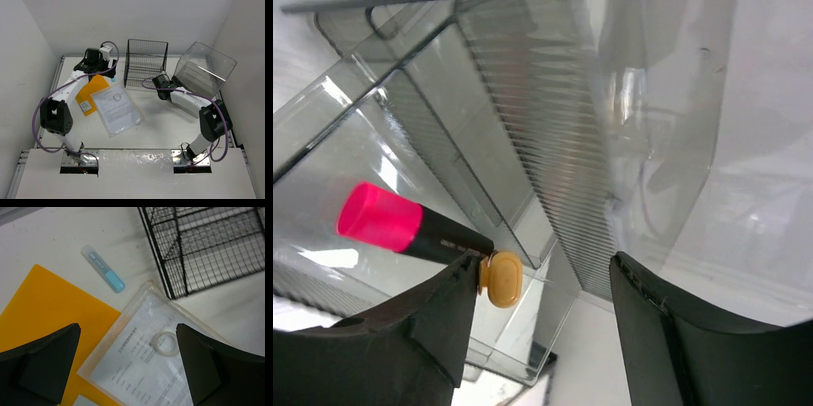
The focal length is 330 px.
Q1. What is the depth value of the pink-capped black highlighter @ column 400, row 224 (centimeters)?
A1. 15.8

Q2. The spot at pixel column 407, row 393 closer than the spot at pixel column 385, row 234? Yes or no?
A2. yes

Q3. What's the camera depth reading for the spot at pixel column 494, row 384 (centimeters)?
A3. 41.2

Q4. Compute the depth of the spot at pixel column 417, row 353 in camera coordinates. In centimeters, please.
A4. 7.9

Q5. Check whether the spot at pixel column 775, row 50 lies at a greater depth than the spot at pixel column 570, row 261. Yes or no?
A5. yes

